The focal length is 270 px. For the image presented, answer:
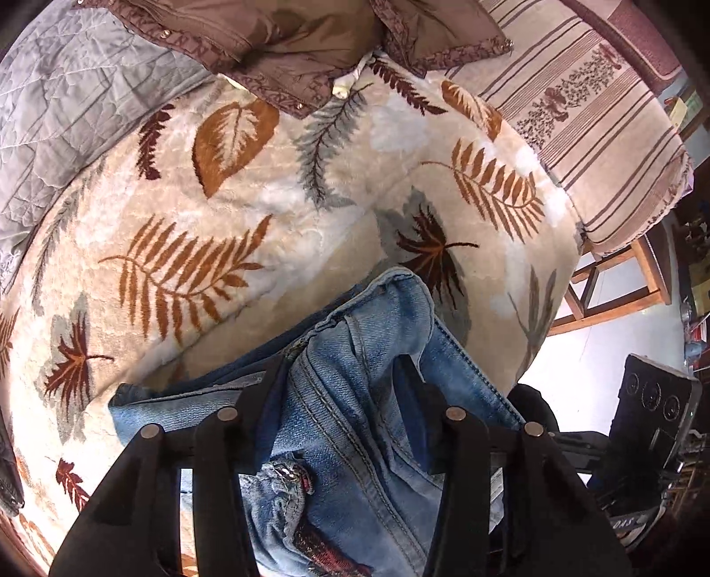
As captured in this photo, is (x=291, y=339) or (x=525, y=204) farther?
(x=525, y=204)

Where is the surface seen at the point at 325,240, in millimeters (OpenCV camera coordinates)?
(-14, -42, 228)

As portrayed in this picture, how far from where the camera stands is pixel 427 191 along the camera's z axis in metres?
0.27

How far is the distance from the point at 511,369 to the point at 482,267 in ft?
0.36

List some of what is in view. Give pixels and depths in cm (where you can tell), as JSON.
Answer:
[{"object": "wooden chair", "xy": [621, 289]}, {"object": "brown quilted garment", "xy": [289, 40]}, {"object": "leaf-patterned blanket", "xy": [221, 199], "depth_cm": 24.4}, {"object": "grey quilt", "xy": [58, 111]}, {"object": "striped cushion", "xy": [590, 132]}]

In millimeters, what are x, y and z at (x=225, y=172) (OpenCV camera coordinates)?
(-124, -126, 255)

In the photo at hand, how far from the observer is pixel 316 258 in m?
0.23

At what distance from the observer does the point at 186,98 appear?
0.898 ft

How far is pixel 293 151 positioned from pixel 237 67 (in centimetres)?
15.1

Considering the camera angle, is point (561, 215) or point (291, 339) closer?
point (291, 339)

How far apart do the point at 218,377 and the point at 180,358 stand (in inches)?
1.59

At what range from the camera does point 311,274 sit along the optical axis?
0.739 ft

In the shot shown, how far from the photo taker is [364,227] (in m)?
0.24

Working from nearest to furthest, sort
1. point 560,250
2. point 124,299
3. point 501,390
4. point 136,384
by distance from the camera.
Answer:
point 136,384 < point 124,299 < point 501,390 < point 560,250

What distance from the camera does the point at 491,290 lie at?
24.6 cm

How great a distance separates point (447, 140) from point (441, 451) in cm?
35.6

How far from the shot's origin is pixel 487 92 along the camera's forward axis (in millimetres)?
317

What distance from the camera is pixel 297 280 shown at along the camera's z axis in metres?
0.22
